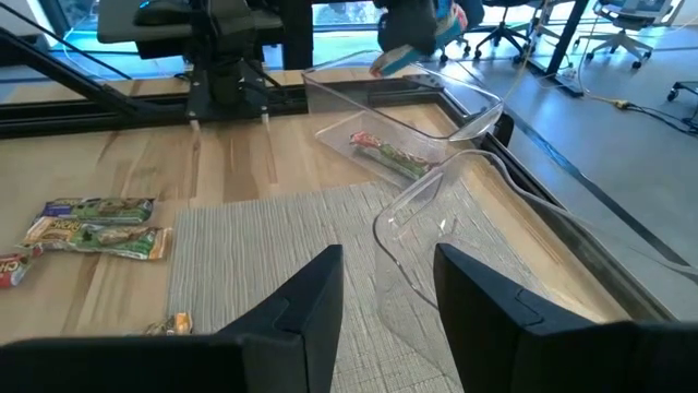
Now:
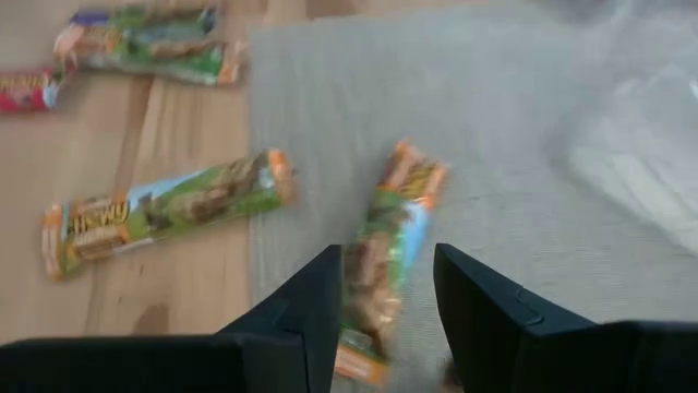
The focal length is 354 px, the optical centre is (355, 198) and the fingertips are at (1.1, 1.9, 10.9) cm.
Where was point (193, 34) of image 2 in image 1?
[134, 223]
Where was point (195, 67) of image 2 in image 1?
[133, 247]
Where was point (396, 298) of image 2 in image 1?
out of view
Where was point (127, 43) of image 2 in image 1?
[83, 232]
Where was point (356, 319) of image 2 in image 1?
out of view
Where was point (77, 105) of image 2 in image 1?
[36, 281]
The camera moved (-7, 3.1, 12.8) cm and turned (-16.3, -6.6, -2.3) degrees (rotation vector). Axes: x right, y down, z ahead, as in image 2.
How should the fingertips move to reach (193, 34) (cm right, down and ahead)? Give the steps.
Match in image 1: (134, 223)
Lens distortion: small
Without the rotation = (134, 223) rotated by (16.3, 6.6, 2.3) degrees = (184, 115)
Shift in y = 115 - 34 = 81 px
Pixels from centre = 115 - 198 = -83 px
Depth = (focal length * move down - pixels from centre * move ahead) / shift = (354 * 3.1 - (-83) * 12.8) / 81 = (1097.4 - (-1062.4)) / 81 = 2159.8 / 81 = 26.7 cm
Right of the camera ≈ -12.3 cm
Down from the camera ≈ -12.5 cm
Offset = (right, down, depth) - fingertips = (-12.3, -12.5, 26.7) - (1.1, 1.9, 10.9) = (-13.4, -14.4, 15.8) cm
Between the fingers? no
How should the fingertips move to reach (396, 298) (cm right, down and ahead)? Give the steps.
Match in image 1: out of view, so can't triangulate
Estimated depth ≈ 15.9 cm
Right of the camera = (x - centre x) * depth / focal length = (396 - 355) * 15.9 / 354 = 1.8 cm
Down from the camera = (y - centre y) * depth / focal length = (298 - 198) * 15.9 / 354 = 4.5 cm
Offset = (right, down, depth) - fingertips = (1.8, 4.5, 15.9) - (1.1, 1.9, 10.9) = (0.7, 2.6, 5.0) cm
Between the fingers? no
